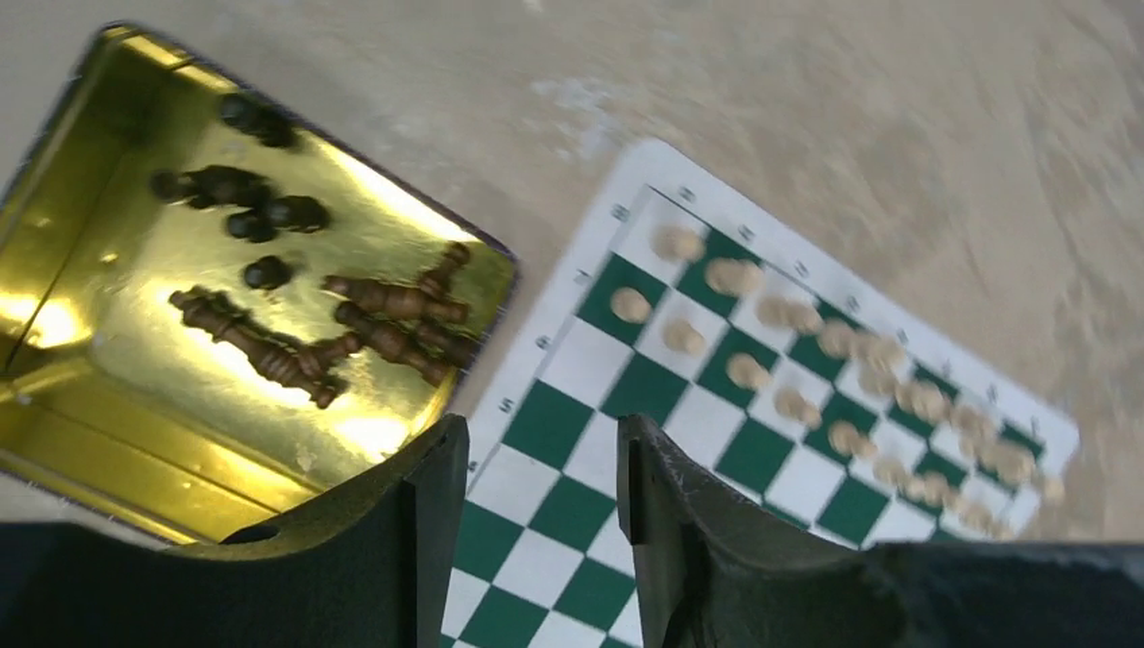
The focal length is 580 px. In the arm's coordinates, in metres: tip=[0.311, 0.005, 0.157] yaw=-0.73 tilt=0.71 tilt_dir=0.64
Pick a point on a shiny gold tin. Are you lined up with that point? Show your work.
Shiny gold tin: pixel (149, 428)
Spot straight below the gripper: (514, 341)
Gap right in the image ≈ -0.169 m
Gap up in the image ≈ -0.037 m
Image right, in the arm's axes = (cos(yaw), sin(yaw)) = (cos(-0.73), sin(-0.73)) = (0.745, -0.667)
Image up, in the arm's axes = (-sin(yaw), cos(yaw)) = (0.667, 0.745)
Move = gap right * image right + gap up * image up = -0.169 * (0.745, -0.667) + (-0.037) * (0.667, 0.745) = (-0.151, 0.085) m
Goal = tip + move = (0.311, 0.005) + (-0.151, 0.085) = (0.160, 0.090) m
Distance to move = sqrt((-0.151)^2 + 0.085^2) = 0.173 m
Lined up (within 0.02 m)? 0.173 >= 0.02, so no
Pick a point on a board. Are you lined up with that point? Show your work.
Board: pixel (541, 587)
Spot straight below the gripper: (514, 341)
Gap right in the image ≈ 0.014 m
Gap up in the image ≈ -0.137 m
Image right, in the arm's axes = (cos(yaw), sin(yaw)) = (cos(-0.73), sin(-0.73)) = (0.745, -0.667)
Image up, in the arm's axes = (-sin(yaw), cos(yaw)) = (0.667, 0.745)
Move = gap right * image right + gap up * image up = 0.014 * (0.745, -0.667) + (-0.137) * (0.667, 0.745) = (-0.081, -0.111) m
Goal = tip + move = (0.311, 0.005) + (-0.081, -0.111) = (0.230, -0.106) m
Distance to move = sqrt((-0.081)^2 + (-0.111)^2) = 0.137 m
Lined up (within 0.02 m)? 0.137 >= 0.02, so no
